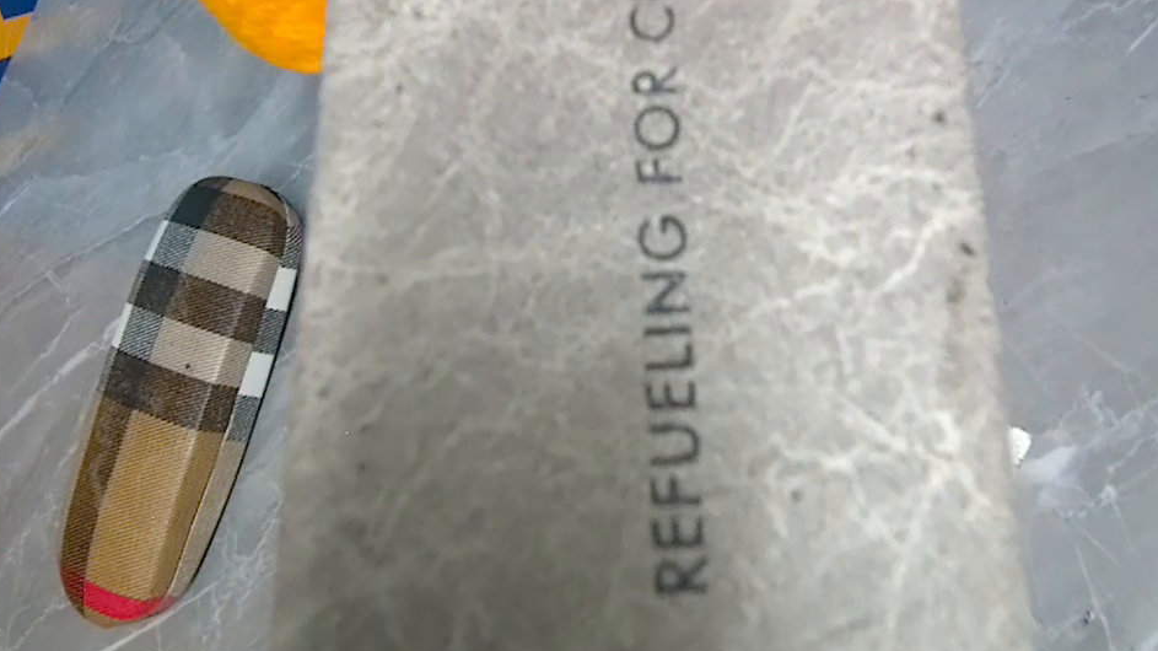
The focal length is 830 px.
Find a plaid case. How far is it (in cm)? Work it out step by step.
Location: (193, 343)
Edges: (103, 380), (252, 427)
Apparent span = √((252 − 103)² + (427 − 380)²) = 156 px
Physical span ≈ 5.7 cm
Distance from the camera = focal length × physical span / apparent span = 830 × 5.7 / 156 = 30.3 cm
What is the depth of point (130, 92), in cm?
43.0
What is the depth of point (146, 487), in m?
0.299
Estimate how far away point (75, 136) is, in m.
0.441
